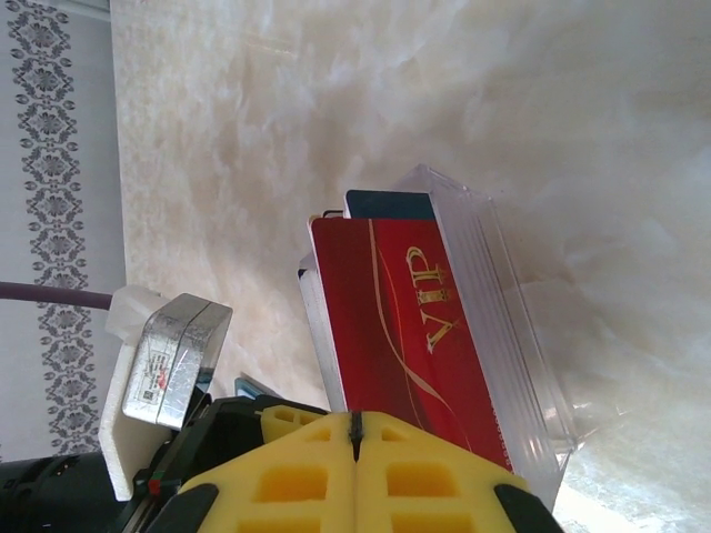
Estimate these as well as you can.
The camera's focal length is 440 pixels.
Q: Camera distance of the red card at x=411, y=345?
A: Roughly 122 mm.
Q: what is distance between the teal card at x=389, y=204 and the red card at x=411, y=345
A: Roughly 44 mm.
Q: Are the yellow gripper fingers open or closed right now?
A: The gripper looks closed, with its two yellow fingers meeting in the middle.
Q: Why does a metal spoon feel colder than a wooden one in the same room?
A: Metal conducts heat away from your hand faster than wood does.
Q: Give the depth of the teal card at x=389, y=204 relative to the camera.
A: Roughly 136 mm.
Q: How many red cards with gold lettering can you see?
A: There is one red card with gold lettering.
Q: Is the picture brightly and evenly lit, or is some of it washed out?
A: Washed out at bottom right
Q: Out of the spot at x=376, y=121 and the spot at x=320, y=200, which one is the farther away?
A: The spot at x=320, y=200.
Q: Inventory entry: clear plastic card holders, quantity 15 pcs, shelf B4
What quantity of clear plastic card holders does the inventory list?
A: 15 pcs
